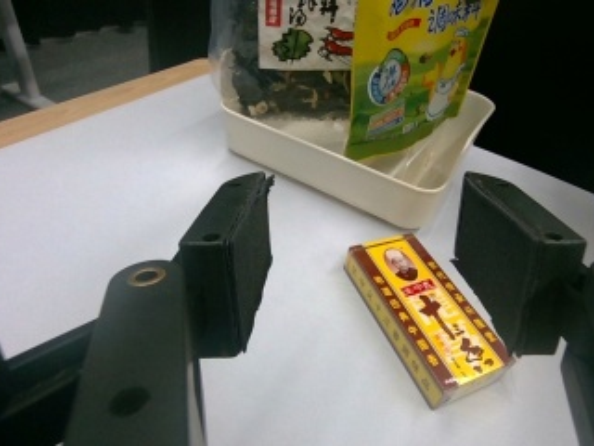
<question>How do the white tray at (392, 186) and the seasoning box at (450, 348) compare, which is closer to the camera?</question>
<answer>The seasoning box is closest.</answer>
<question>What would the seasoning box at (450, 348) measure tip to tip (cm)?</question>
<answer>Looks like 12.0 cm.</answer>
